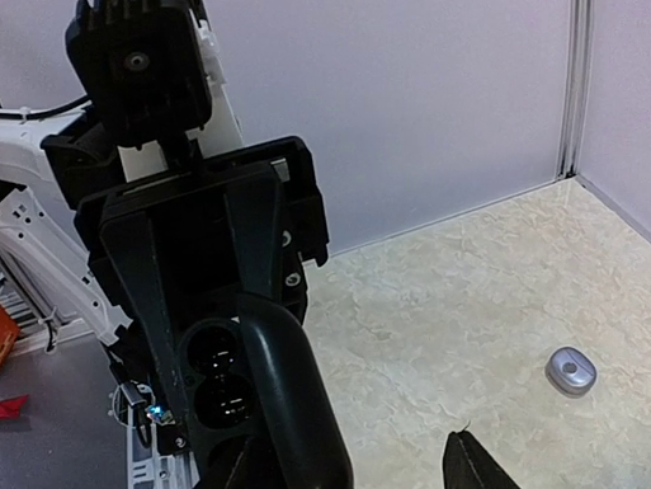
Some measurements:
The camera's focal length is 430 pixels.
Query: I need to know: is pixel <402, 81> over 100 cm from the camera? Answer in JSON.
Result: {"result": false}
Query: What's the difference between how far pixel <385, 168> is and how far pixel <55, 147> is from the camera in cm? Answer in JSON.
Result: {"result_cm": 42.9}
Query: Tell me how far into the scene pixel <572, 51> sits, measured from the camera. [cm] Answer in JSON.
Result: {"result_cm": 62.1}
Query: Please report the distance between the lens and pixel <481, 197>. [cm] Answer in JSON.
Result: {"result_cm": 76.7}
